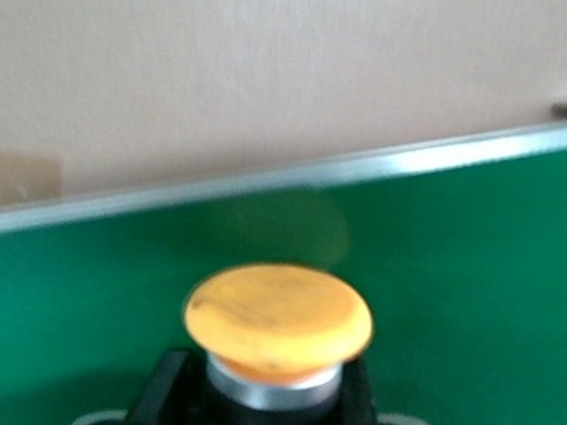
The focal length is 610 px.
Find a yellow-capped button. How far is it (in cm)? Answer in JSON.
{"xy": [278, 323], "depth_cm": 12.3}
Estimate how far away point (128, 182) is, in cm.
21.6
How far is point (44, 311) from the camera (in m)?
0.150
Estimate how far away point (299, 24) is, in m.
0.208
